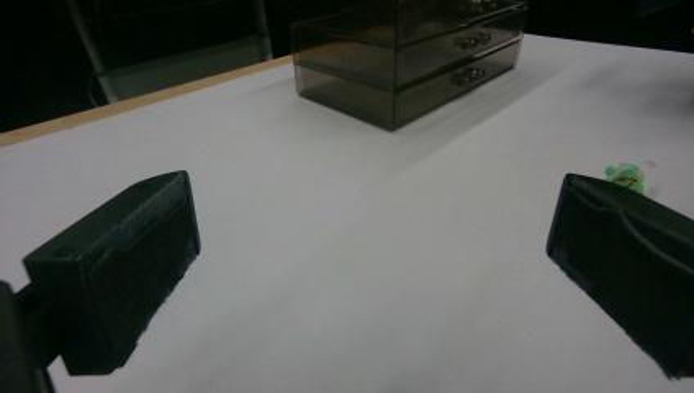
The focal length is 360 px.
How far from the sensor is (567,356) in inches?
5.58

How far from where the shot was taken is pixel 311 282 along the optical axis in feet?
0.584

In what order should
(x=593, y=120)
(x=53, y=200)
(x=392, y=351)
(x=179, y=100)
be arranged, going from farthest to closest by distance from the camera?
(x=179, y=100)
(x=593, y=120)
(x=53, y=200)
(x=392, y=351)

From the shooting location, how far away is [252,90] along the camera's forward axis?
0.411 meters

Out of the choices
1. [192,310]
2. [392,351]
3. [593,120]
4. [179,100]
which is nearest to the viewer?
[392,351]

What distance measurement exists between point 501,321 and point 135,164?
28.1 centimetres

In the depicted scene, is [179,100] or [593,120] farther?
[179,100]

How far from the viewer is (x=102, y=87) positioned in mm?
895

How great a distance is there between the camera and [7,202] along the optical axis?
24.6cm

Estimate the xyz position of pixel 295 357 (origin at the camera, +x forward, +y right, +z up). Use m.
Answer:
(0.146, -0.021, -0.066)

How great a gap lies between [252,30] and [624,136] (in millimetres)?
952

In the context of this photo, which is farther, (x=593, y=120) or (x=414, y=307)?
(x=593, y=120)

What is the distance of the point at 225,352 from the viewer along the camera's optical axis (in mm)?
149

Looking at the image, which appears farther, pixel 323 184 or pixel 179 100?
pixel 179 100

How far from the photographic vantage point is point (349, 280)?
0.178 metres

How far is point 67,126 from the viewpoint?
34.9 cm

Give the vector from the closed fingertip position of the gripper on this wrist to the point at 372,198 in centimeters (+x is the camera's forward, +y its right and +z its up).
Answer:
(12.1, 0.7, 0.1)

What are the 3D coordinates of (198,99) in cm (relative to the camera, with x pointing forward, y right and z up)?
(39.6, -16.6, 10.9)

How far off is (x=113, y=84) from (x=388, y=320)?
3.236 feet

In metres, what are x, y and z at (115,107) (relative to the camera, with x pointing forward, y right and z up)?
(0.387, -0.255, 0.098)

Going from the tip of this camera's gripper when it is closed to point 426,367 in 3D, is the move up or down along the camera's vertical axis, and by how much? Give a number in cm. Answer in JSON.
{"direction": "down", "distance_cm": 6.6}

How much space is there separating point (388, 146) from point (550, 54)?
1.118ft

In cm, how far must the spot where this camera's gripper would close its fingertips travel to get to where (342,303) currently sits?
7.5

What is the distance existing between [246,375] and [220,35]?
3.376 ft

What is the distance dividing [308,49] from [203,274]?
240 millimetres

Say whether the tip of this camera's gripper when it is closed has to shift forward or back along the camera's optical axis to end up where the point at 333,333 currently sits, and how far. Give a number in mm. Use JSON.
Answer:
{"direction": "forward", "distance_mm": 43}

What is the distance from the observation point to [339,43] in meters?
0.309
